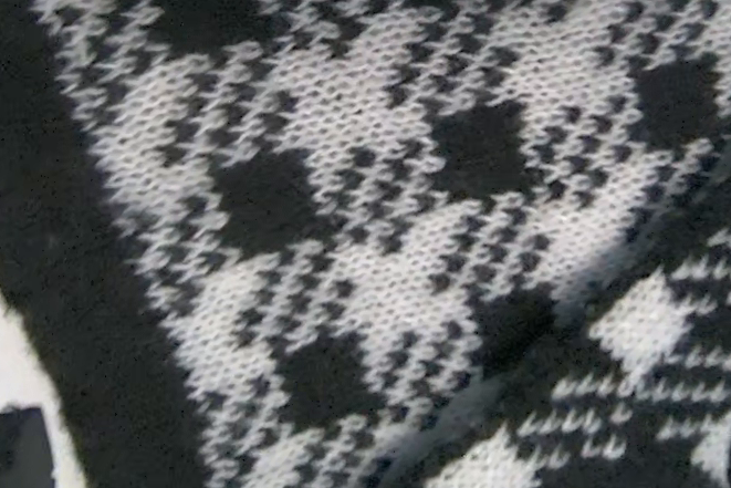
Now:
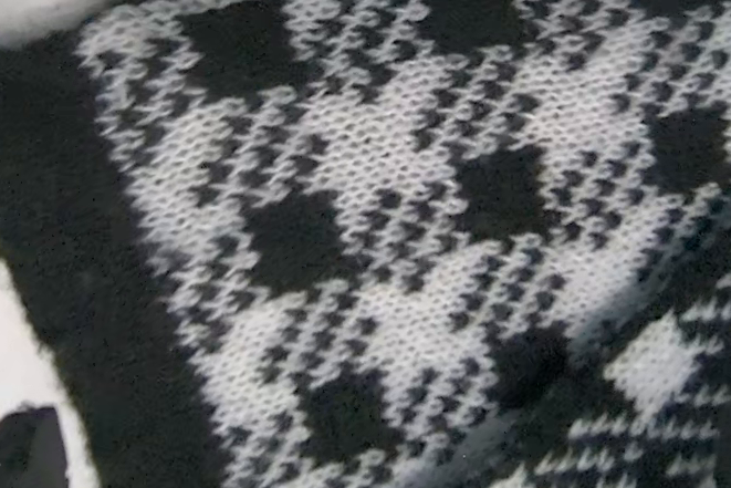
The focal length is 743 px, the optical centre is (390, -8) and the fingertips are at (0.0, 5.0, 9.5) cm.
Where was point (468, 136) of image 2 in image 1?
[444, 92]
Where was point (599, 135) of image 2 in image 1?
[583, 90]
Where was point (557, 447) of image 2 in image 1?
[541, 408]
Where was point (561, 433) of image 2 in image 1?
[544, 393]
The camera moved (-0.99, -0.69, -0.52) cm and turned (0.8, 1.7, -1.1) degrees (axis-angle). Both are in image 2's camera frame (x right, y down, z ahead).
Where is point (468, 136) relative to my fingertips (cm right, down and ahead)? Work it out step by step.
Match in image 1: (444, 92)
Lens distortion: small
Corrected for the turn = (444, 92) rotated by (-0.8, -1.7, 1.1) degrees = (420, 103)
Shift in x = 420 - 468 = -48 px
Pixels from centre = 420 - 390 = 30 px
Depth = (focal length * move right - pixels from centre * move ahead) / shift = (743 * (-0.99) - 30 * (-0.52)) / (-48) = (-735.57 - (-15.6)) / (-48) = -719.97 / (-48) = 15.0 cm
Right of the camera ~ 1.6 cm
Down from the camera ~ 2.7 cm
Offset = (right, down, depth) - fingertips = (1.6, 2.7, 15.0) - (0.0, 5.0, 9.5) = (1.6, -2.3, 5.5) cm
Between the fingers? no
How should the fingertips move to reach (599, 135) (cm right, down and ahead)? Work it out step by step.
Match in image 1: (583, 90)
Lens distortion: small
Corrected for the turn = (583, 90) rotated by (-0.8, -1.7, 1.1) degrees = (558, 103)
Shift in x = 558 - 599 = -41 px
Pixels from centre = 558 - 390 = 168 px
Depth = (focal length * move right - pixels from centre * move ahead) / shift = (743 * (-0.99) - 168 * (-0.52)) / (-41) = (-735.57 - (-87.36)) / (-41) = -648.21 / (-41) = 15.8 cm
Right of the camera ~ 4.5 cm
Down from the camera ~ 2.8 cm
Offset = (right, down, depth) - fingertips = (4.5, 2.8, 15.8) - (0.0, 5.0, 9.5) = (4.5, -2.2, 6.3) cm
Between the fingers? no
